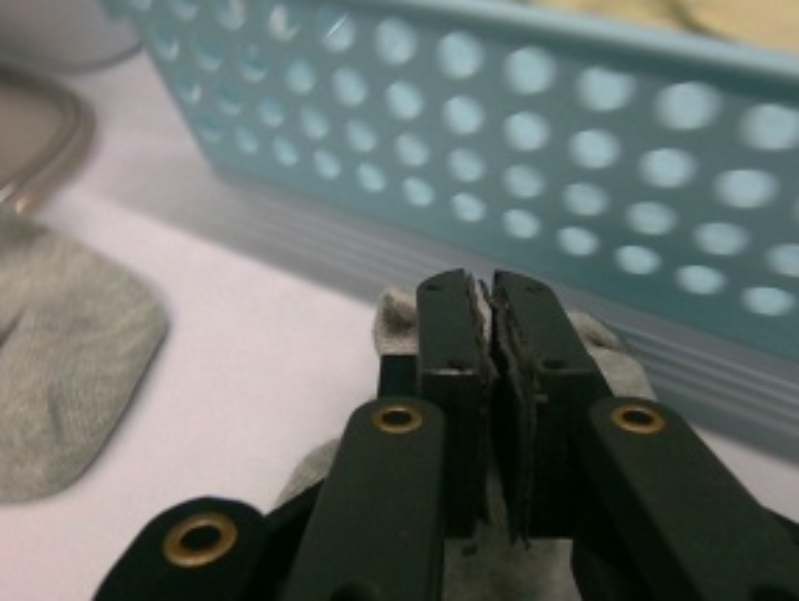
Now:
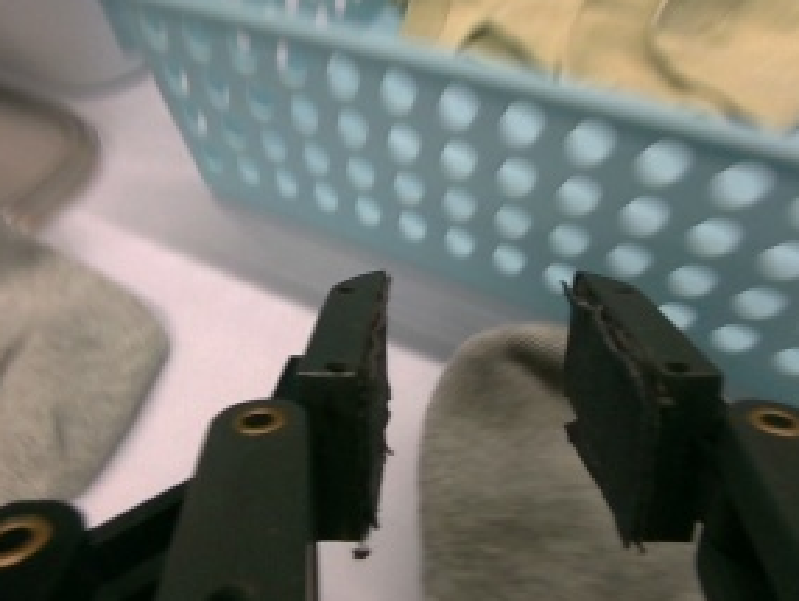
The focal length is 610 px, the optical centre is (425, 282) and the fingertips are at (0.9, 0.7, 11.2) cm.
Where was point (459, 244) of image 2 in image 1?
[468, 209]
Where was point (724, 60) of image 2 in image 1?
[753, 5]
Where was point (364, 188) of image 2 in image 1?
[365, 152]
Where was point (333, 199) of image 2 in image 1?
[334, 166]
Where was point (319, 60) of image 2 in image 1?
[310, 10]
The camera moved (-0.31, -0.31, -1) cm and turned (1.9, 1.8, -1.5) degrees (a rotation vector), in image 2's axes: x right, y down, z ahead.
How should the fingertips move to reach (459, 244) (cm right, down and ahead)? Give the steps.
In image 1: (468, 209)
Lens distortion: small
Without the rotation = (468, 209) rotated by (-1.9, -1.8, 1.5) degrees = (450, 230)
Shift in y = 230 - 244 = -14 px
Pixels from centre = 230 - 282 = -52 px
Depth = (focal length · move down - pixels from centre · move ahead) / shift = (610 · (-0.31) - (-52) · (-1)) / (-14) = (-189.1 - 52) / (-14) = -241.1 / (-14) = 17.2 cm
Right of the camera = (x - centre x) · depth / focal length = (459 - 425) · 17.2 / 610 = 1.0 cm
Down from the camera = (y - centre y) · depth / focal length = (244 - 282) · 17.2 / 610 = -1.1 cm
Offset = (right, down, depth) - fingertips = (1.0, -1.1, 17.2) - (0.9, 0.7, 11.2) = (0.1, -1.8, 6.0) cm
If I closed now, would that point be between the fingertips? no
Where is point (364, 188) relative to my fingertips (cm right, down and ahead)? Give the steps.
In image 1: (365, 152)
Lens distortion: small
Without the rotation = (365, 152) rotated by (-1.9, -1.8, 1.5) degrees = (349, 171)
Shift in y = 171 - 188 = -17 px
Pixels from centre = 171 - 282 = -111 px
Depth = (focal length · move down - pixels from centre · move ahead) / shift = (610 · (-0.31) - (-111) · (-1)) / (-17) = (-189.1 - 111) / (-17) = -300.1 / (-17) = 17.7 cm
Right of the camera = (x - centre x) · depth / focal length = (364 - 425) · 17.7 / 610 = -1.8 cm
Down from the camera = (y - centre y) · depth / focal length = (188 - 282) · 17.7 / 610 = -2.7 cm
Offset = (right, down, depth) - fingertips = (-1.8, -2.7, 17.7) - (0.9, 0.7, 11.2) = (-2.7, -3.4, 6.5) cm
If I closed now, would that point be between the fingertips? no
